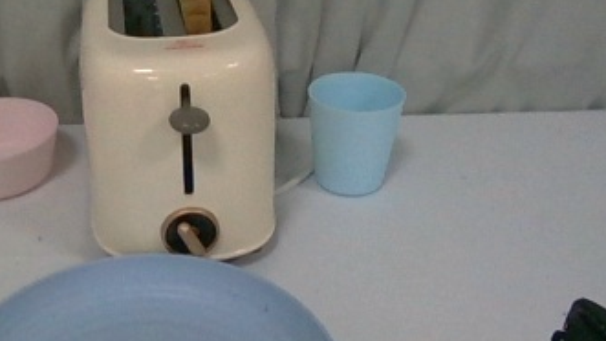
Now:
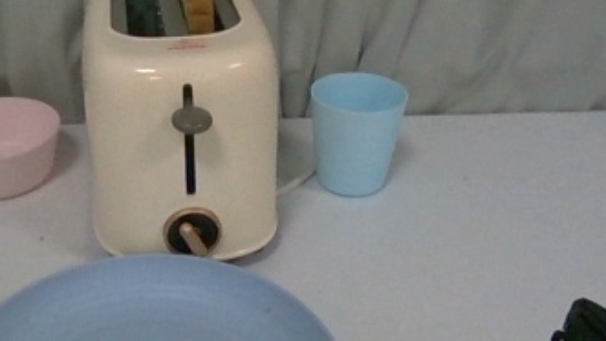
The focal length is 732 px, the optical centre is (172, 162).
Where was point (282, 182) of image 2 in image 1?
[280, 182]
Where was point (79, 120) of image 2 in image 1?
[77, 120]
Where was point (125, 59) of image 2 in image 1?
[123, 59]
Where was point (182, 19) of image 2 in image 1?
[179, 19]
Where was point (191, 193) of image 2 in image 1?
[189, 193]
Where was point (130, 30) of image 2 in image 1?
[128, 30]
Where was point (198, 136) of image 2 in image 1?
[196, 136]
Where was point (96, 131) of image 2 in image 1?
[93, 131]
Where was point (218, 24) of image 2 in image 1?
[216, 24]
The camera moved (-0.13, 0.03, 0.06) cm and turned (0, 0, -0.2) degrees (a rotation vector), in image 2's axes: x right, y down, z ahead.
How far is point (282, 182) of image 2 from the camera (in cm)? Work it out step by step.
In image 1: (280, 182)
Lens distortion: small
Without the rotation = (280, 182) rotated by (0, 0, 0.2) degrees = (280, 182)
Parallax in x = 280 - 282 = -2 px, too small to triangulate
Depth by eye ≈ 62.2 cm
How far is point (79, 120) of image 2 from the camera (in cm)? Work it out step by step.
In image 1: (77, 120)
Lens distortion: small
Without the rotation = (77, 120) rotated by (0, 0, 0.2) degrees = (77, 120)
Parallax in x = 77 - 79 = -2 px, too small to triangulate
Depth by eye ≈ 70.9 cm
